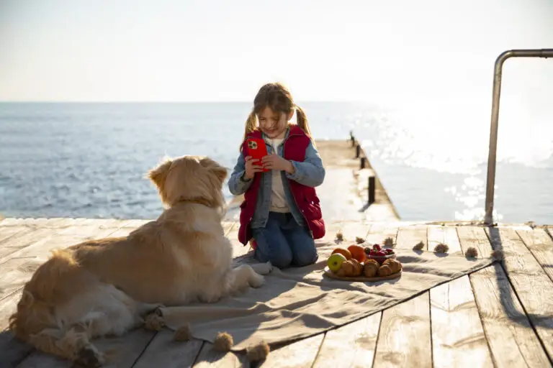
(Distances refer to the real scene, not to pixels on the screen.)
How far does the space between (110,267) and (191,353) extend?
0.80m

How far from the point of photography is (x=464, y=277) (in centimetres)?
474

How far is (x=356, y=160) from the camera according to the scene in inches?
1121

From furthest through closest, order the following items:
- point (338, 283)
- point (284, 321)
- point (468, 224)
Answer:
point (468, 224) > point (338, 283) > point (284, 321)

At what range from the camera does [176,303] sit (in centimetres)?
396

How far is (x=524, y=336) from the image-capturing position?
11.6 ft

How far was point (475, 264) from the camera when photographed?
201 inches

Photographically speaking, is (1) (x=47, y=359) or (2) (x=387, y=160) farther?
(2) (x=387, y=160)

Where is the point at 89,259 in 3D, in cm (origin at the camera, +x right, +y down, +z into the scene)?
(-119, 48, 362)

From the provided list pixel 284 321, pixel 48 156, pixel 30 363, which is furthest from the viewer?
pixel 48 156

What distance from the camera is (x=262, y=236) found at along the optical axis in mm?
5316

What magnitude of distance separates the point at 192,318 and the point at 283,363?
881 millimetres

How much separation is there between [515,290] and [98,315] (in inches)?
123

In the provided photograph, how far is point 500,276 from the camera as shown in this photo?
189 inches

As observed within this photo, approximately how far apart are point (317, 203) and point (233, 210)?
9.47 m

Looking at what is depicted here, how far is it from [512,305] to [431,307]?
591mm

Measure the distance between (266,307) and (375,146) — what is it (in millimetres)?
62926

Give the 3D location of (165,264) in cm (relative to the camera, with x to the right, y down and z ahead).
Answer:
(-74, 54, 381)

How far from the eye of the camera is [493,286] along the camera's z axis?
14.8ft

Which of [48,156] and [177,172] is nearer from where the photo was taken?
[177,172]

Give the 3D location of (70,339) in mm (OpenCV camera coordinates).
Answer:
(-1162, 881, 3209)

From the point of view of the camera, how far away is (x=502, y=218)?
2242 cm
